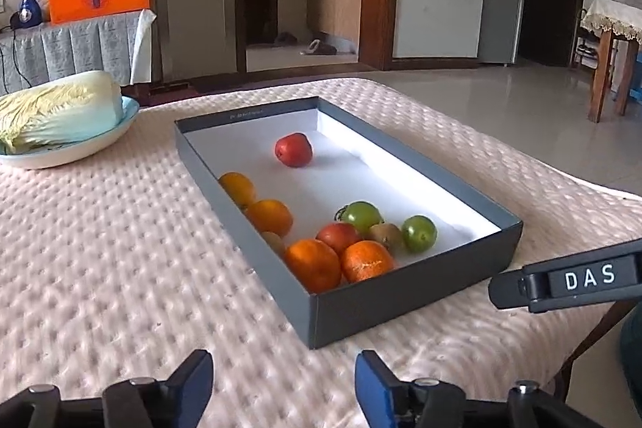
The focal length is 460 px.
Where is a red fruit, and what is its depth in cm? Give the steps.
Location: (294, 151)
Endpoints: (276, 157), (311, 145)
Size in the image = sqrt((311 - 276)**2 + (157 - 145)**2) = 37 px
Physical size ~ 3.5 cm
Depth = focal length * physical size / size in the image = 460 * 3.5 / 37 = 43.5 cm
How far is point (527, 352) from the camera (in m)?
0.23
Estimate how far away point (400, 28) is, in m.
2.58
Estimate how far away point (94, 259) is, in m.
0.33
